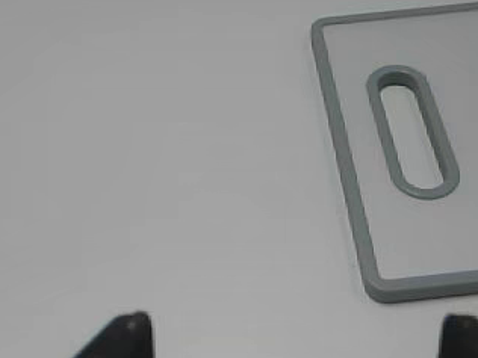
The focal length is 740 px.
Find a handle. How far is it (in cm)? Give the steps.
Pixel: (384, 77)
Edge pixels: (382, 142), (442, 122)
Apparent size = √((442 - 382)² + (142 - 122)²) = 63 px
Real size ≈ 3.9 cm
Depth = focal length · real size / apparent size = 740 · 3.9 / 63 = 45.8 cm
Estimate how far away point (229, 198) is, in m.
0.427
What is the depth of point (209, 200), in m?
0.427
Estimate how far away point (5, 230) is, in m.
0.418
